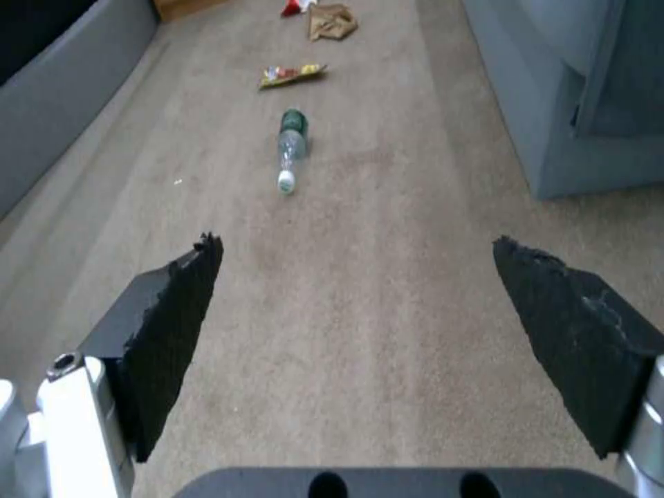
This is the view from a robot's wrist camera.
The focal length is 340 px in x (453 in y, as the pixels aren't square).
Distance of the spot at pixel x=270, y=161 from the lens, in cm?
76
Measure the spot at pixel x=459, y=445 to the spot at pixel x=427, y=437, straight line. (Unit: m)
0.04
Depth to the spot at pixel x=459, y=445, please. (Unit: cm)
38
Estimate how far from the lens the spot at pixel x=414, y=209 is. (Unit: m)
0.57
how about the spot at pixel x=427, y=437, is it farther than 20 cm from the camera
yes
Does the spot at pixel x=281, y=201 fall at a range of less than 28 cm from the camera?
no
